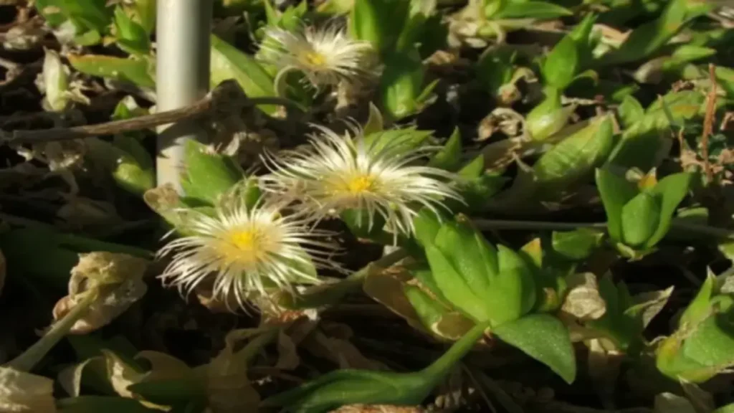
**camera to the brown branch at (x=708, y=122) distance pls
[metres] A rough figure will do. Just the number.**
0.27

**How wide is the dried brown leaf at (x=105, y=283) where the fingers would close on it? [metres] A rough figure will do. Just the number.**
0.01

**The white flower at (x=360, y=179), length end to end? [metres] A rough figure will do. Just the number.**
0.03

